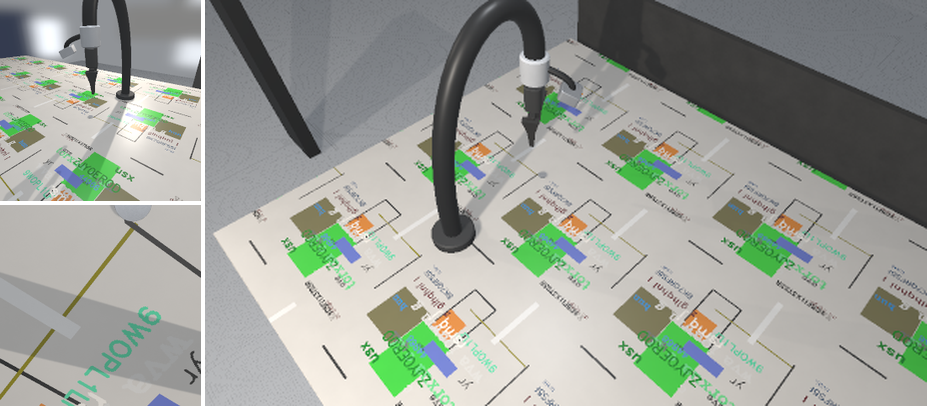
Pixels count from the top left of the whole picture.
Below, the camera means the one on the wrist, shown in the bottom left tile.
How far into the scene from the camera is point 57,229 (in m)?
0.231

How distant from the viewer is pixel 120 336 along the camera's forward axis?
263 mm

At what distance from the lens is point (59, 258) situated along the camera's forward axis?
239 millimetres

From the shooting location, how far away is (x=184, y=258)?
23.6 cm

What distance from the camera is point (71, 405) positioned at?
0.952 feet
